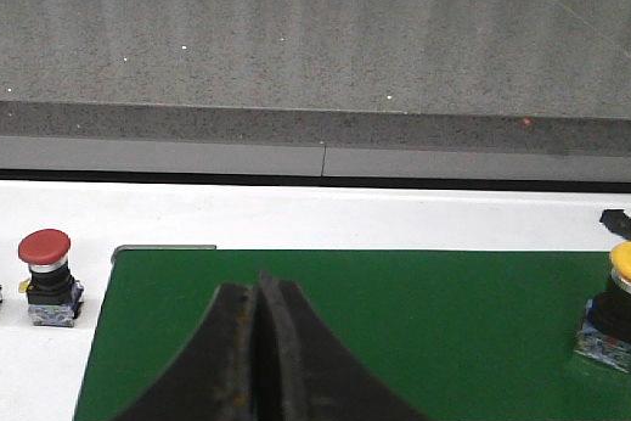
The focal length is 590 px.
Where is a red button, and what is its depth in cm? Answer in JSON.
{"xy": [43, 247], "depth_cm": 44.8}
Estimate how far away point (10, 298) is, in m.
0.506
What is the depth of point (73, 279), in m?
0.481
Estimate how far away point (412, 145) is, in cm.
61.7
